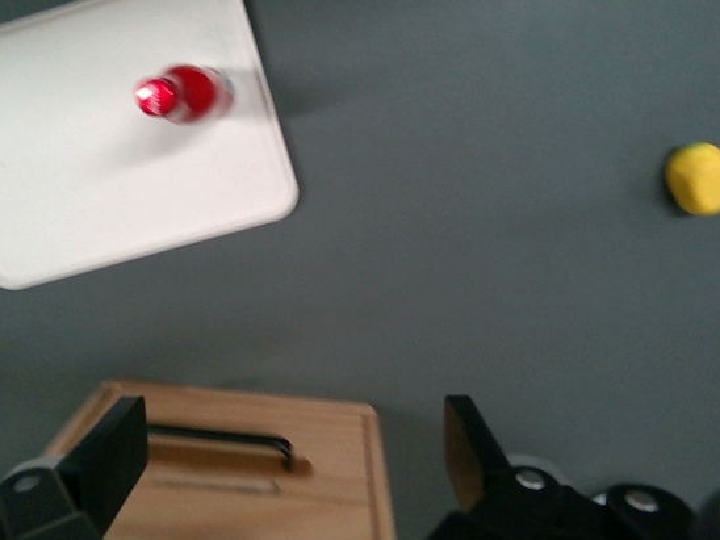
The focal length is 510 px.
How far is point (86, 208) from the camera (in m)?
0.567
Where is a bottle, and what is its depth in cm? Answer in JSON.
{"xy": [188, 93], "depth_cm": 38.2}
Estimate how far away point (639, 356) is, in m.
0.626
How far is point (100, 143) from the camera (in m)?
0.547
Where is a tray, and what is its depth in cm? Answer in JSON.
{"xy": [62, 181], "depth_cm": 55.9}
